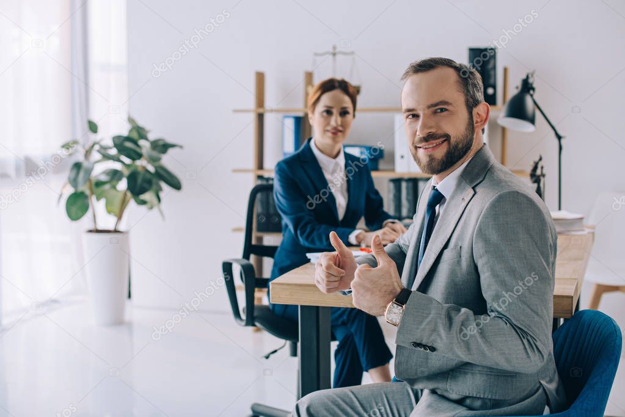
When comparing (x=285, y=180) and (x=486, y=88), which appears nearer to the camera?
(x=285, y=180)

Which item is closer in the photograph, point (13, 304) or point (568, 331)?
point (568, 331)

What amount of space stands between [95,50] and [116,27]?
0.26 metres

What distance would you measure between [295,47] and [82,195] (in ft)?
5.85

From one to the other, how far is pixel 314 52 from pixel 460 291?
3276mm

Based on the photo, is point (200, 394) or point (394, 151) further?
point (394, 151)

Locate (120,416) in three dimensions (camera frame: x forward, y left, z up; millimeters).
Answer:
(2639, 860, -928)

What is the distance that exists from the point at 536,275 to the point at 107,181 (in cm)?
341

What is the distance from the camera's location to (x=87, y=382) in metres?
3.04

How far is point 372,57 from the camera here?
4.06m

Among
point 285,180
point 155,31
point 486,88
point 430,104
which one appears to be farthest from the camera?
point 155,31

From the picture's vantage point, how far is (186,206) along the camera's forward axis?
4453mm

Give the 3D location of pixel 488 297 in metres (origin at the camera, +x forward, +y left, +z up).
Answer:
(1.04, -0.31, -0.16)

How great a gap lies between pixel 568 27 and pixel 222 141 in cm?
246

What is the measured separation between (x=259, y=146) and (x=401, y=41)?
120cm

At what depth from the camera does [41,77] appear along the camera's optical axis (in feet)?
14.1

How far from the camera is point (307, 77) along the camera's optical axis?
160 inches

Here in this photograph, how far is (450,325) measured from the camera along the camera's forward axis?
3.43 ft

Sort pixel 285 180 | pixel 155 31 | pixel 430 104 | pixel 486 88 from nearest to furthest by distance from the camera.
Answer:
pixel 430 104, pixel 285 180, pixel 486 88, pixel 155 31

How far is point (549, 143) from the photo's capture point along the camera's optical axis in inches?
152

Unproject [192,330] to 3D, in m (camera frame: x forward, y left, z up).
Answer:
(4.00, 0.82, -0.83)

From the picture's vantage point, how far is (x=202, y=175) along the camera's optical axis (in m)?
4.41

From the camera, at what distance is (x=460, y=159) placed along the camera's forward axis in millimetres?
1271
